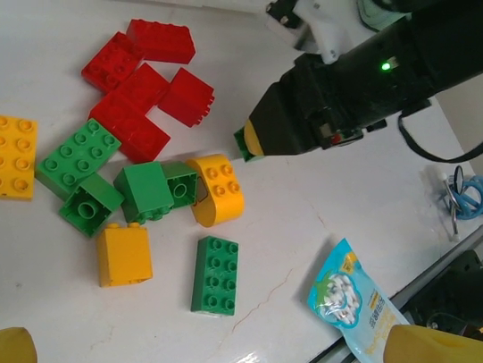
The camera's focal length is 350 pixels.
If this photo were printed on thin paper and viewed from the front, which side would the blue-white snack packet at (346,299) be on, left or right?

right

Suppose a robot labels objects in order along a horizontal pass, and the yellow-orange block at (11,147) gets a later label than the blue-white snack packet at (346,299). Did it start at the left or right?

right

Viewed from the camera, which direction does the yellow-orange block at (11,147) move if it trades places with the yellow brick at (219,203): right or left?

right

In a Ken Burns effect going from the yellow brick at (219,203) to the green brick at (88,149), does the view drift right or left?

left

